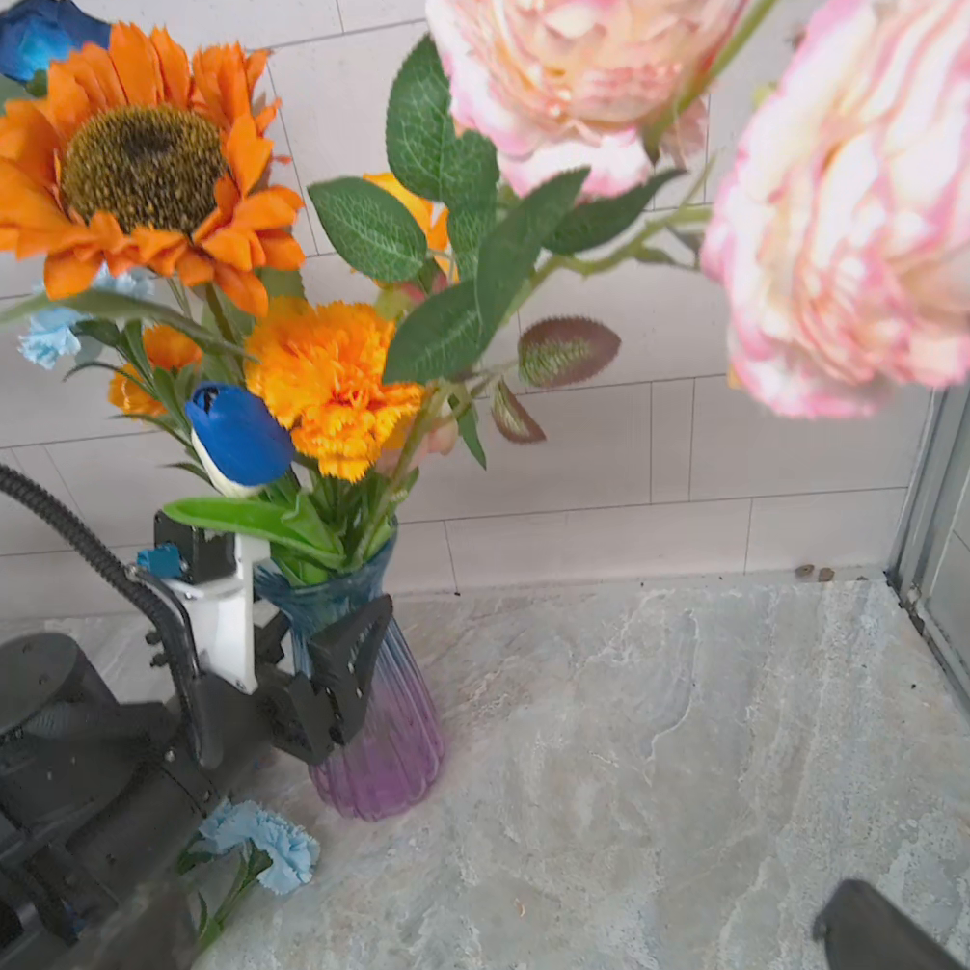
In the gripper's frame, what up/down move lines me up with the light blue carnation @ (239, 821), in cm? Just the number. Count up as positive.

-29.4

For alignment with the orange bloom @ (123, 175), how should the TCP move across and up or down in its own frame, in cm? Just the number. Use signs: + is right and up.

[-12.0, 8.9]

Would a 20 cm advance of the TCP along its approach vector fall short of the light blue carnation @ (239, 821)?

Yes

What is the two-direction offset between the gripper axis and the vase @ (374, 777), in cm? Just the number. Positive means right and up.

[-10.1, -27.6]

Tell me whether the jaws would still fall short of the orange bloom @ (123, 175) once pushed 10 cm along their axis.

Yes

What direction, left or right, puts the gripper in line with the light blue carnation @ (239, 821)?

left

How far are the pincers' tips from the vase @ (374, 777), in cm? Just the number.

40.9

